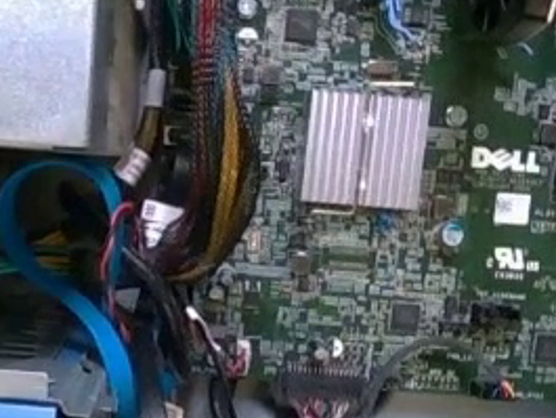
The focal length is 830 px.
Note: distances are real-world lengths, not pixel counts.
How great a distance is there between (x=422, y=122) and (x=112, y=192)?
134 mm

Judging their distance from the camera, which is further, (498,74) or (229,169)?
(498,74)

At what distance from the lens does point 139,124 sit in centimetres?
30.7

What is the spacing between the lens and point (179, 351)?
9.76 inches

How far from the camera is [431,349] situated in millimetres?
331

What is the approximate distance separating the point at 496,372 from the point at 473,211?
0.063 m

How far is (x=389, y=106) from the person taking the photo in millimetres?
315

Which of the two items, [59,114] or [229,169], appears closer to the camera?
[59,114]

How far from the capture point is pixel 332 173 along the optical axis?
316 millimetres

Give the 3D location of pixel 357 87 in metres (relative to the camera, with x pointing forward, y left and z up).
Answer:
(0.319, -0.028, 0.044)

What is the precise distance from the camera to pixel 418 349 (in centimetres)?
33.0

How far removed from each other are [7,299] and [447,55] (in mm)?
183

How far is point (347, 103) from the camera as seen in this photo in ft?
1.031

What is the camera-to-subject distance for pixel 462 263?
0.329 metres

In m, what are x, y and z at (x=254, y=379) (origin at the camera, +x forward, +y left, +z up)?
(0.329, 0.009, -0.068)

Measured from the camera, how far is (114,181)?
22.8cm

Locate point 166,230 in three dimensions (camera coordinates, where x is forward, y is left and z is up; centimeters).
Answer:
(26.7, 3.6, -0.7)

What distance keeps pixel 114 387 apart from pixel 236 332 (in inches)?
4.00

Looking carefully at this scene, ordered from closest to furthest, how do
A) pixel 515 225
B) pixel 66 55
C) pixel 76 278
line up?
1. pixel 66 55
2. pixel 76 278
3. pixel 515 225

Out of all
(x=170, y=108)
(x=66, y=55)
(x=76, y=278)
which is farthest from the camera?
(x=170, y=108)

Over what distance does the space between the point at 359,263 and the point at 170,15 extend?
0.378ft

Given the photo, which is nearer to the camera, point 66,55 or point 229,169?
point 66,55

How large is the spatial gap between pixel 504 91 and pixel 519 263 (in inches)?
2.55
